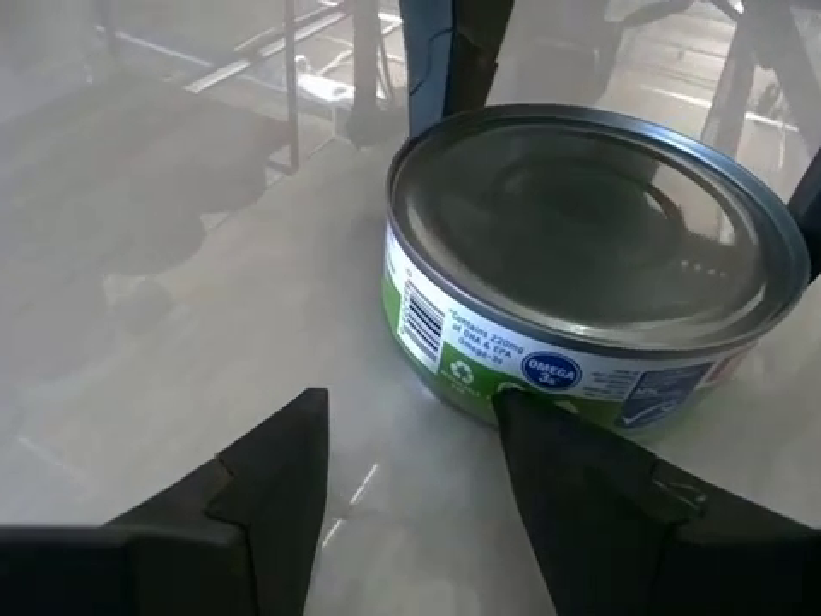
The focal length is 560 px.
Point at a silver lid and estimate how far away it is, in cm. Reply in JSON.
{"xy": [594, 228], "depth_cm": 10.6}
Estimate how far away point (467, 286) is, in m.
0.093
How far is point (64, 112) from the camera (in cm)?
20.9
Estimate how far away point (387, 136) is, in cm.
21.1
